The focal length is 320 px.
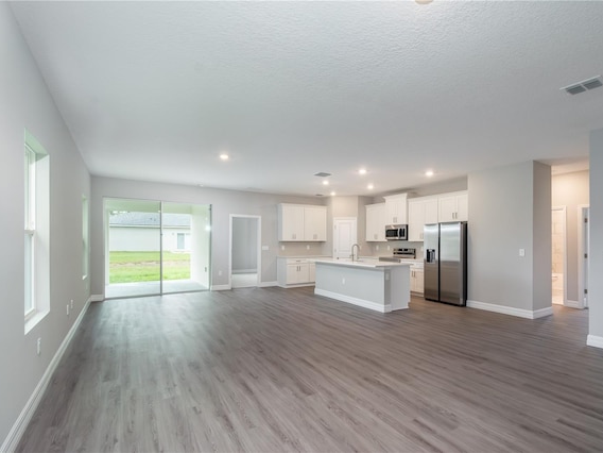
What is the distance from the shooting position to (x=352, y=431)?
2198 millimetres

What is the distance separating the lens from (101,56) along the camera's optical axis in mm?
2485

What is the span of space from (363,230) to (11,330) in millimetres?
8414

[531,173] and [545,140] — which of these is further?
[531,173]

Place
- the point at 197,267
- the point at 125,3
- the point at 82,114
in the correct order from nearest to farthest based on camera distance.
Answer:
1. the point at 125,3
2. the point at 82,114
3. the point at 197,267

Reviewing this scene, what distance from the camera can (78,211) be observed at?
490 cm

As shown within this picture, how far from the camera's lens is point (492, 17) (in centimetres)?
195

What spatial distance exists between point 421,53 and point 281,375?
3077mm

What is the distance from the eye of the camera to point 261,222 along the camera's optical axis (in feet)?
30.2

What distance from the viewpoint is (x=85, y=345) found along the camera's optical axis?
4.12 m

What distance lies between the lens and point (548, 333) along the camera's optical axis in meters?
4.47

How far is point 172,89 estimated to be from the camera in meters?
3.01

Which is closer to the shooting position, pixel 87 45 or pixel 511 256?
pixel 87 45

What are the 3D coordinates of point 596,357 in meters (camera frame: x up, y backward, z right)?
(-1.50, -3.48, 3.38)

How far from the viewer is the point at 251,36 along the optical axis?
2201 millimetres

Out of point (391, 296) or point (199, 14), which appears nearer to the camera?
point (199, 14)

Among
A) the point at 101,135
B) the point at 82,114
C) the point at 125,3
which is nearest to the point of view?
the point at 125,3

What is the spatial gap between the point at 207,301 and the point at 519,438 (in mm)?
6039

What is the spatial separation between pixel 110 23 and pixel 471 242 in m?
6.51

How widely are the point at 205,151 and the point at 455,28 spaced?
3896 mm

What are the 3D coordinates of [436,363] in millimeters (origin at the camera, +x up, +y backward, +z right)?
(-1490, -3384, 1481)

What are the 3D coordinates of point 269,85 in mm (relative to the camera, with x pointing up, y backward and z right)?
(1277, -2877, -290)

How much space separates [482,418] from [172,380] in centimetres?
269
